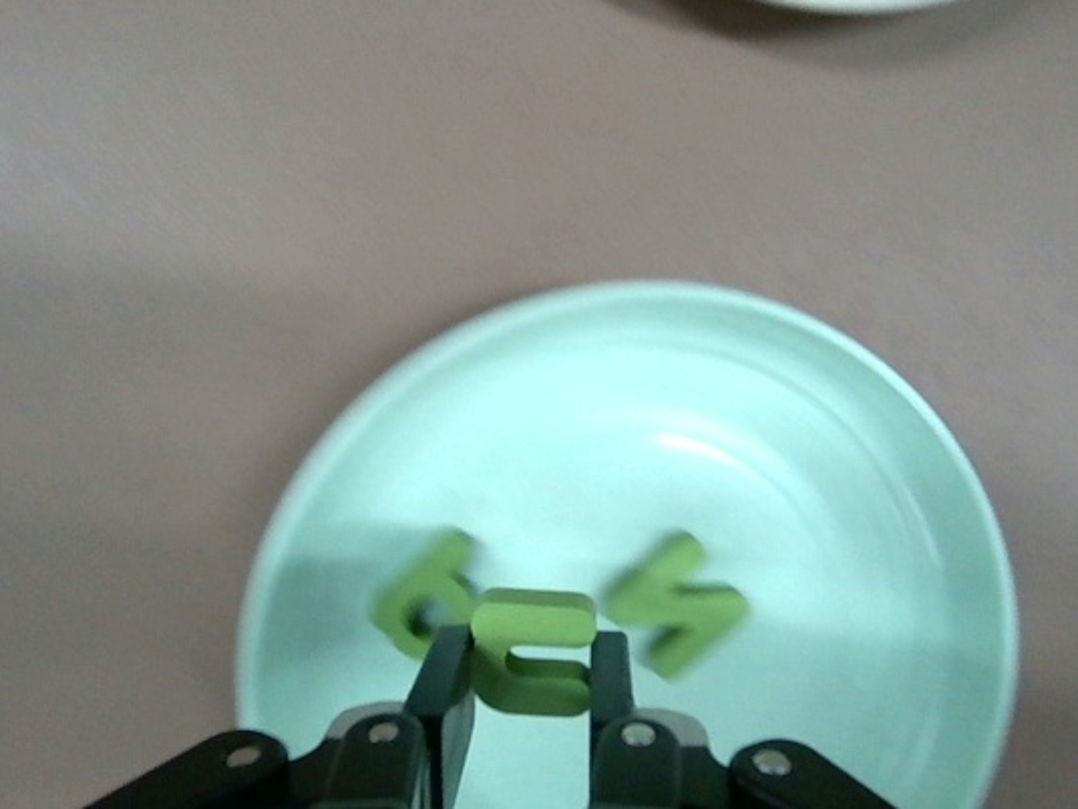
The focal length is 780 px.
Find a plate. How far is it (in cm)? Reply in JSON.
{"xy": [580, 425], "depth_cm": 20.6}
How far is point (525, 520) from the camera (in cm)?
20.8
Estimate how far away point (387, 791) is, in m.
0.106
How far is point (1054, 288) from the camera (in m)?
0.227
